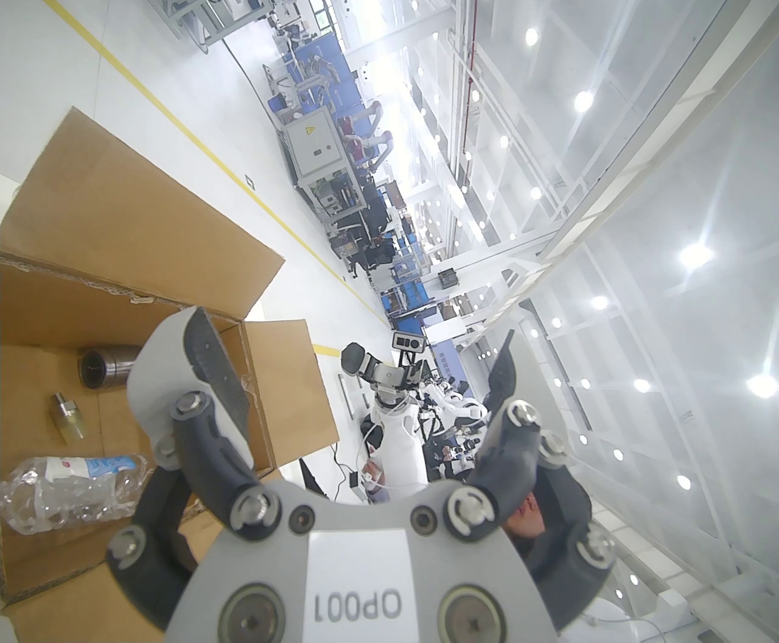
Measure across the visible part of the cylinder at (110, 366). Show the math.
Physical size: about 5.1 cm
Endpoints: (109, 347), (112, 387)
Apparent size = sqrt((112 - 109)^2 + (387 - 347)^2) = 40 px
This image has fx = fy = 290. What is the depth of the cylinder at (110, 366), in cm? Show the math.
Distance from the camera = focal length * physical size / apparent size = 290 * 5.1 / 40 = 37.0 cm
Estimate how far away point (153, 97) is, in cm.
168.7
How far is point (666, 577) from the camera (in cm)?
583.9
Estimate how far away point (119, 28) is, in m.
1.528
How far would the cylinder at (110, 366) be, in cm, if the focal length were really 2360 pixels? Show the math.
Distance from the camera = focal length * physical size / apparent size = 2360 * 5.1 / 40 = 300.9 cm
